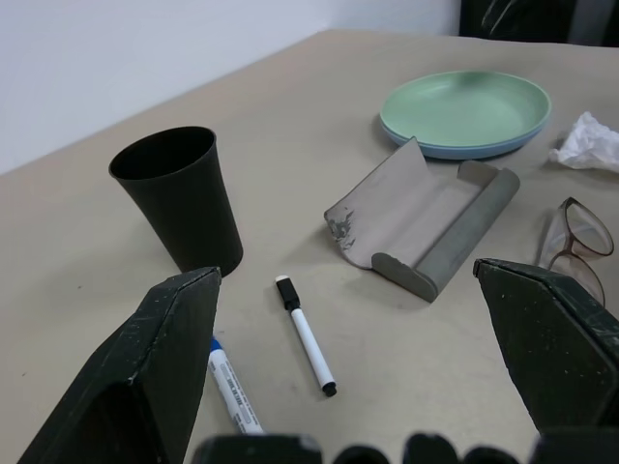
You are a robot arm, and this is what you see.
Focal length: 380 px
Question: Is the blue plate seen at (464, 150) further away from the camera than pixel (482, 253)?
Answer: yes

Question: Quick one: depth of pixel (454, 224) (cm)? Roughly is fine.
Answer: 31

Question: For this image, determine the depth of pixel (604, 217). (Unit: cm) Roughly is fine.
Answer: 31

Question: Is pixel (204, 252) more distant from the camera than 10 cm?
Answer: yes

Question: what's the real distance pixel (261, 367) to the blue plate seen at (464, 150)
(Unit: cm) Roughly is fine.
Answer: 29

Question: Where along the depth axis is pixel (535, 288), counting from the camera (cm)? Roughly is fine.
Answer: 8

